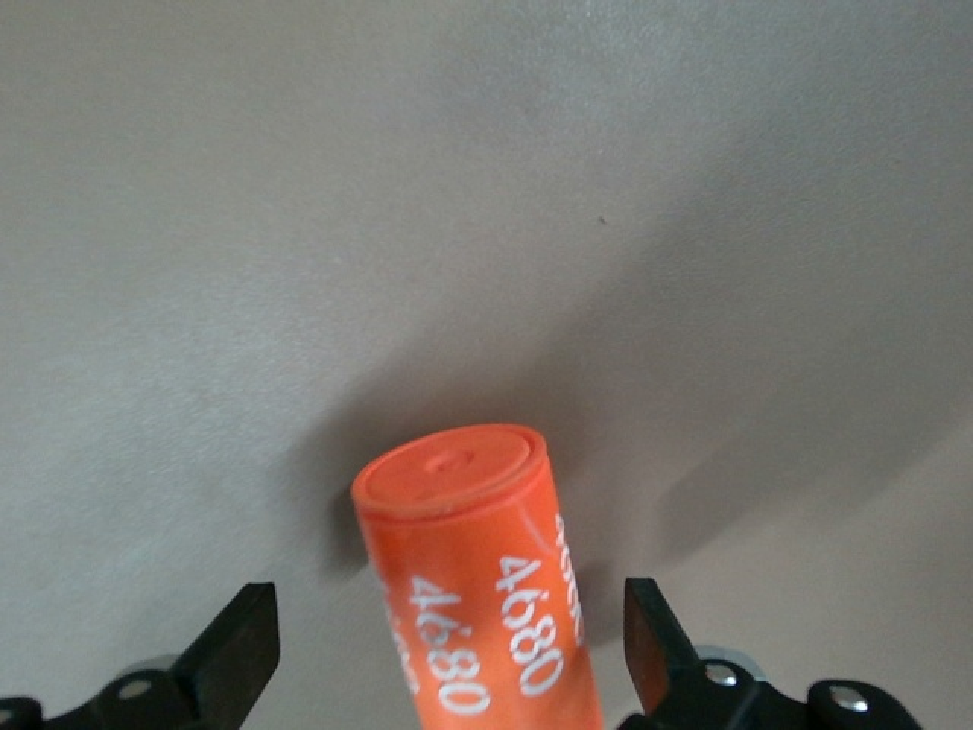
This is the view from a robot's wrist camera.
The orange cylinder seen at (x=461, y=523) is how far from the camera in millimeters? Tell me briefly.
About 117 mm from the camera.
How far must the arm move sideways so the gripper is aligned with the orange cylinder in millimeters? Tell me briefly.
About 4 mm to the right, I think.
Find how much the orange cylinder is above or below the end effector axis, per the wrist camera. Answer in millimeters. Tell me briefly.
A correction of 36 mm up.
